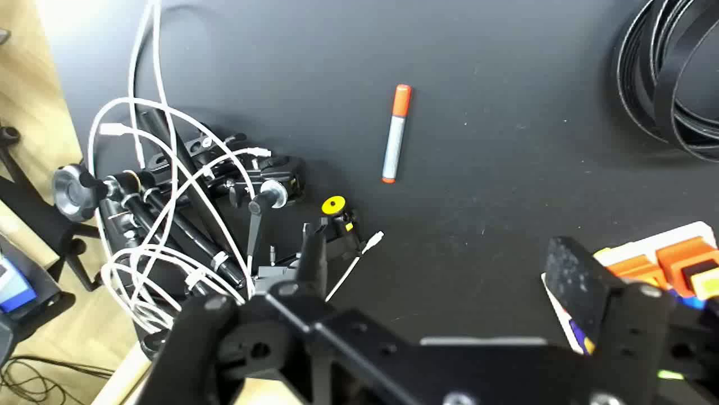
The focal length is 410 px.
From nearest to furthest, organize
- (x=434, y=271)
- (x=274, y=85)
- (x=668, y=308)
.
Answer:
(x=668, y=308)
(x=274, y=85)
(x=434, y=271)

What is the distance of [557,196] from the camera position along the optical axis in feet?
1.828

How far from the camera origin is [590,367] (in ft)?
0.257

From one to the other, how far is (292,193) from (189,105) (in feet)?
0.673

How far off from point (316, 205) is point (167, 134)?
221 millimetres

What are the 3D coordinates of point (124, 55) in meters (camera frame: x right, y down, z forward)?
(-0.321, -0.202, 0.559)

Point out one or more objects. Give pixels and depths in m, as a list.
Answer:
- marker (396,134): 0.546 m

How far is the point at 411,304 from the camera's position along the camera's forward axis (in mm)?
664

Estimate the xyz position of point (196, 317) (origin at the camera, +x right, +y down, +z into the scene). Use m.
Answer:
(-0.041, 0.028, 0.102)

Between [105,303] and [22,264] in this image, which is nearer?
[22,264]

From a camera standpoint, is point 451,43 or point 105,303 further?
point 105,303

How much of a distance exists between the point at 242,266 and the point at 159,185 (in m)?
0.169

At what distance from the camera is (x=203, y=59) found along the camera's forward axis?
548 mm

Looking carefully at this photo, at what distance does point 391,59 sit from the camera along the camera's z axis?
51.7 centimetres

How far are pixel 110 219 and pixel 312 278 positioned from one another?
2.044ft

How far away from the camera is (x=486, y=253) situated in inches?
23.94

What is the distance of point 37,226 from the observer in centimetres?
133.9

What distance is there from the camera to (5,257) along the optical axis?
1217 mm
